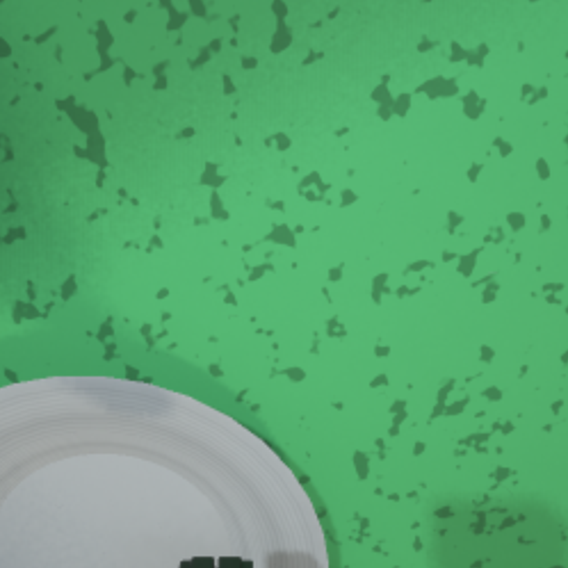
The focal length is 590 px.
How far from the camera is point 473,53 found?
173 millimetres

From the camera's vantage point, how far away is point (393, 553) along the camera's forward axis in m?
0.211

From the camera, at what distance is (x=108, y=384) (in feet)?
0.567

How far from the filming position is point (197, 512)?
0.199 meters

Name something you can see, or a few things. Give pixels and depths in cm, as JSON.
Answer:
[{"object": "plate", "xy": [87, 546], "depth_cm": 20.1}]

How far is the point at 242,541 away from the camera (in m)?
0.200

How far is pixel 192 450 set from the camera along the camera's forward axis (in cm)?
18.5
